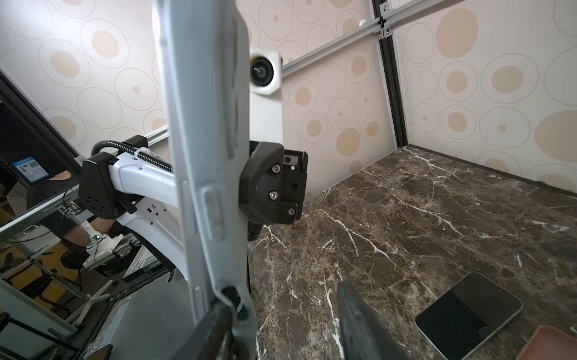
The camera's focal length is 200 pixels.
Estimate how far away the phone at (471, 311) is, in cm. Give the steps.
Actual span: about 14.6 cm
Endpoints: (432, 344), (501, 287)
Apparent span = sqrt((501 - 432)^2 + (344 - 287)^2) = 89 px
Depth = focal length * actual span / apparent span = 200 * 14.6 / 89 = 32.8 cm
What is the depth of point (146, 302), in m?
0.671
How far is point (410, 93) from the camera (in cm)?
71.6
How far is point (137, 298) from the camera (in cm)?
71.0
